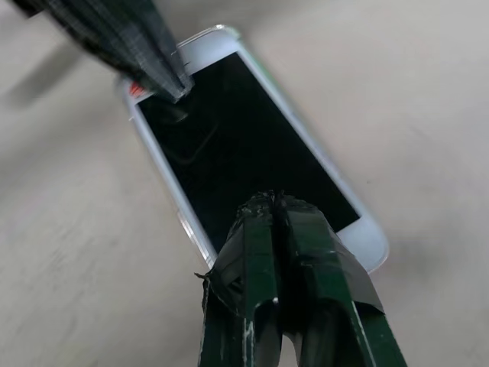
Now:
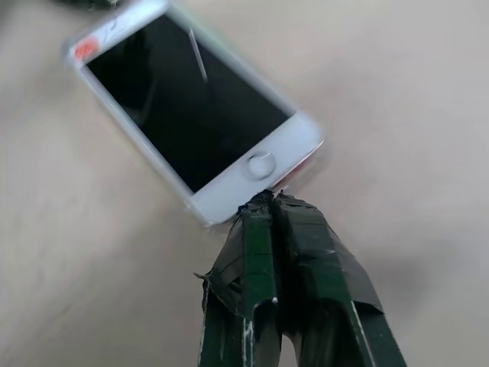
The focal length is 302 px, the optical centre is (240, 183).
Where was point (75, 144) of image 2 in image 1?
[112, 176]
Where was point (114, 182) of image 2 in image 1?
[149, 231]
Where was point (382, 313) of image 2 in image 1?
on the gripper
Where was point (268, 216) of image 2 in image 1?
on the gripper
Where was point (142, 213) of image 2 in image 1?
[175, 275]
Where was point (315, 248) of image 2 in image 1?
on the gripper
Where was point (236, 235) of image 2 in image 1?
on the gripper
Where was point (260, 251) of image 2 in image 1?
on the gripper
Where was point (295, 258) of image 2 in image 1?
on the gripper
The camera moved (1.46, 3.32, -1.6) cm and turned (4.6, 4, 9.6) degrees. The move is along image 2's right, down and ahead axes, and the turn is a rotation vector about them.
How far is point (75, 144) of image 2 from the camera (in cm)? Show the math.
Same point in image 1: (112, 176)
Lens distortion: small
Without the rotation = (112, 176) rotated by (-4.6, -4, -9.6) degrees = (89, 224)
Shift in y = 224 − 144 = 80 px
Pixels from centre = 224 − 183 = 41 px
Depth = (focal length × move down − pixels from centre × move ahead) ÷ shift = (302 × 3.32 − 41 × (-1.6)) ÷ 80 = (1002.64 − (-65.6)) ÷ 80 = 1068.24 ÷ 80 = 13.4 cm
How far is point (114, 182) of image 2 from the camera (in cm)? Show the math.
Same point in image 1: (149, 231)
Lens distortion: small
Without the rotation = (149, 231) rotated by (-4.6, -4, -9.6) degrees = (135, 275)
Shift in y = 275 − 182 = 93 px
Pixels from centre = 275 − 183 = 92 px
Depth = (focal length × move down − pixels from centre × move ahead) ÷ shift = (302 × 3.32 − 92 × (-1.6)) ÷ 93 = (1002.64 − (-147.2)) ÷ 93 = 1149.84 ÷ 93 = 12.4 cm
